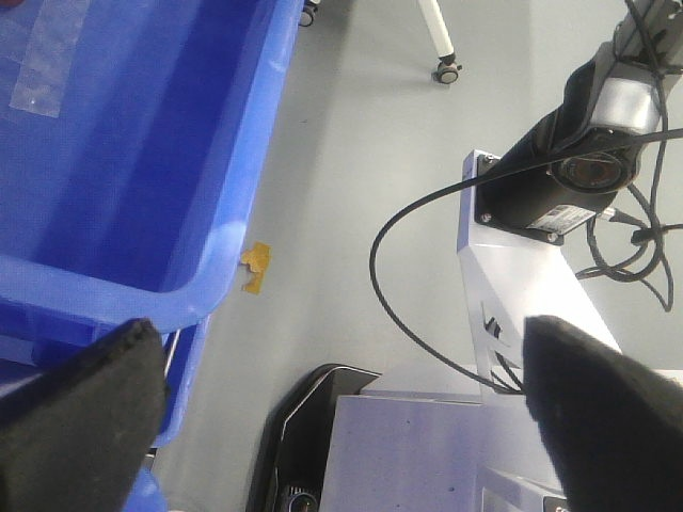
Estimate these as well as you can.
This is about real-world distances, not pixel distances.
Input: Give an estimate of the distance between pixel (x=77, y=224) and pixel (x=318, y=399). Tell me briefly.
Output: Around 74.9 centimeters.
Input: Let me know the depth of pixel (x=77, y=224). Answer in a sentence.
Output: Pixel (x=77, y=224) sits about 34.4 centimeters away.
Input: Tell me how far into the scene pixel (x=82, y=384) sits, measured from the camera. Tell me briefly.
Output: Maybe 7.8 centimeters.
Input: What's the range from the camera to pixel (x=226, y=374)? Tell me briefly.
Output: Looks like 105.4 centimeters.
